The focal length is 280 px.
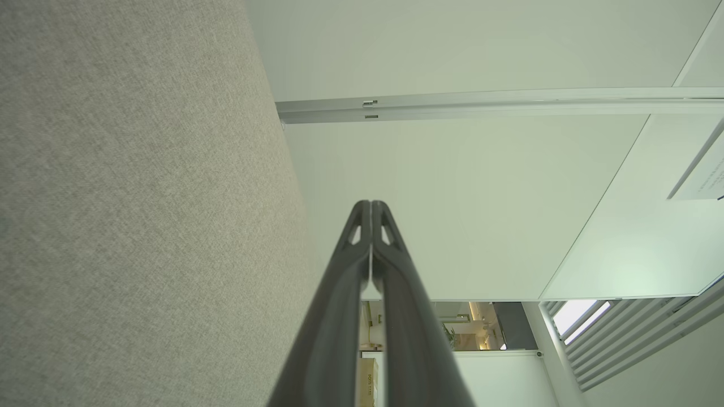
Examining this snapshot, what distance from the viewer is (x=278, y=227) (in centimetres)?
35.8

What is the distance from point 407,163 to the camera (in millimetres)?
820

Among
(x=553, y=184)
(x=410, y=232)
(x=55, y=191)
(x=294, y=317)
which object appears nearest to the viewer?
(x=55, y=191)

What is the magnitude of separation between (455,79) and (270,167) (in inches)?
20.09

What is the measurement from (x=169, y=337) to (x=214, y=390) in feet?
0.279

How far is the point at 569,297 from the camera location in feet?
3.771

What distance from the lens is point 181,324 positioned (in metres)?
0.192

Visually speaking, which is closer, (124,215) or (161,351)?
(124,215)

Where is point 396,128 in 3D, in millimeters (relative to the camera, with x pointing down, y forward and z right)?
(-179, 750, 96)

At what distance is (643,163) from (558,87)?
350 millimetres

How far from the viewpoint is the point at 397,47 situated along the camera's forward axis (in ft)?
2.000

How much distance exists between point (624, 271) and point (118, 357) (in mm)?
1465

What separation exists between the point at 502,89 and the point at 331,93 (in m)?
0.412

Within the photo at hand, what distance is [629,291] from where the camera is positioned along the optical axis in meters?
1.103

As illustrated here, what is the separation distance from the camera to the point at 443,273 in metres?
1.163

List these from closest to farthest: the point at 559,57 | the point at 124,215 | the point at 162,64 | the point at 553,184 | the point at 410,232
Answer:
the point at 124,215
the point at 162,64
the point at 559,57
the point at 553,184
the point at 410,232

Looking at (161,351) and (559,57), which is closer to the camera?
(161,351)

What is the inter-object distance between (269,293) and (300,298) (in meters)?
0.126

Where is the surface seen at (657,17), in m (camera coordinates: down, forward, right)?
(-0.353, 0.505, 0.588)

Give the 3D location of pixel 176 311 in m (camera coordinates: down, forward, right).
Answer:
(0.081, 0.187, -0.128)

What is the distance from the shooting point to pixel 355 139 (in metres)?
0.783

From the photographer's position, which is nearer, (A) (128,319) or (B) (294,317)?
(A) (128,319)

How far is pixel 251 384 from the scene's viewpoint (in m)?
0.288
